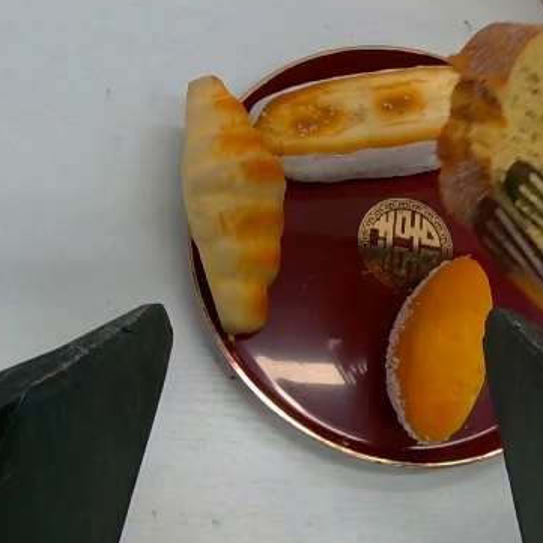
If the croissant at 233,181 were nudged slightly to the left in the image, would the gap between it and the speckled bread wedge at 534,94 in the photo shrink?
No
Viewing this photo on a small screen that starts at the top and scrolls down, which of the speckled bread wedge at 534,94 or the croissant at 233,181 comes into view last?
The croissant
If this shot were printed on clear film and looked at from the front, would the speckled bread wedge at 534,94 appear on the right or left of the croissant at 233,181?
Right
